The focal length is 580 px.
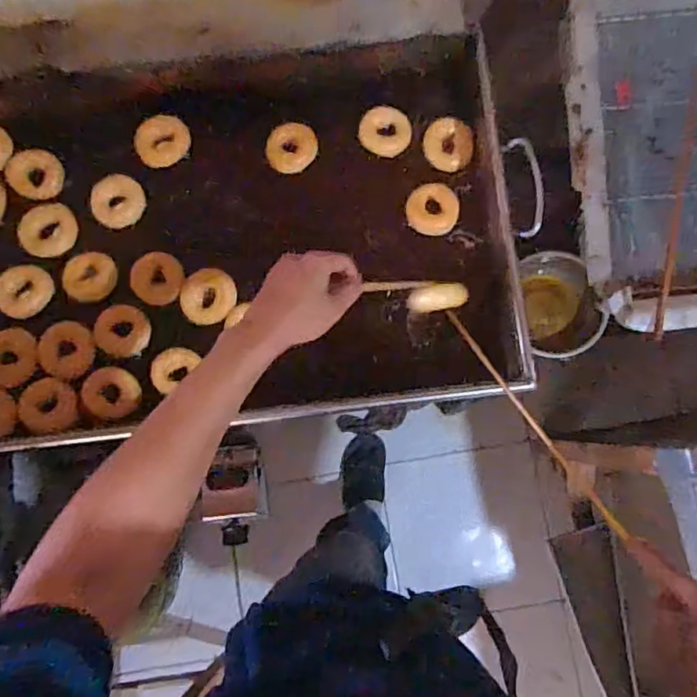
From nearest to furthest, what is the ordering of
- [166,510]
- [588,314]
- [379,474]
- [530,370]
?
[166,510]
[530,370]
[588,314]
[379,474]

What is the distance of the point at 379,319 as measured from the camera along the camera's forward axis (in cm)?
78.5

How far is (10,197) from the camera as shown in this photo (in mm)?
831

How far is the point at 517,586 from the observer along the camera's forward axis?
1448 millimetres

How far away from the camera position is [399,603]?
2.113 feet

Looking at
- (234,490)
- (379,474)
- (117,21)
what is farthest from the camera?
(379,474)

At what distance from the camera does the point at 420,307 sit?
0.727m

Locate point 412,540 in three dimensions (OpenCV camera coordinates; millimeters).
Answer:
(171, 497, 1501)

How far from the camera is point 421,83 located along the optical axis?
0.780 meters

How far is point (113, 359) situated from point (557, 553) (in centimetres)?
105.2

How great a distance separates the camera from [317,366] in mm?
780

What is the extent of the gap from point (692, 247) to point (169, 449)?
0.705 m

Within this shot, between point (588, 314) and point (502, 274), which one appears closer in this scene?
point (502, 274)

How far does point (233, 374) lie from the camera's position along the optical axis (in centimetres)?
52.4

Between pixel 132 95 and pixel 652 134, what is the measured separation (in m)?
0.723

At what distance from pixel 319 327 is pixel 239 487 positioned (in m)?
0.432

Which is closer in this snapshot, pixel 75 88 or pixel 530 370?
pixel 530 370

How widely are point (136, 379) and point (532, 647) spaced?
4.137ft

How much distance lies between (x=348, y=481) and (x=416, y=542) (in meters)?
0.235

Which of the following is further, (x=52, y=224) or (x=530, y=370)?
(x=52, y=224)

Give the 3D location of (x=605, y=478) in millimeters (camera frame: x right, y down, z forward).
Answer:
(565, 286, 1246)

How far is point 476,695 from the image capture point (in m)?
0.587

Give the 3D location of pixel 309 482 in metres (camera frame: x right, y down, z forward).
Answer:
(-0.097, 0.351, 1.532)
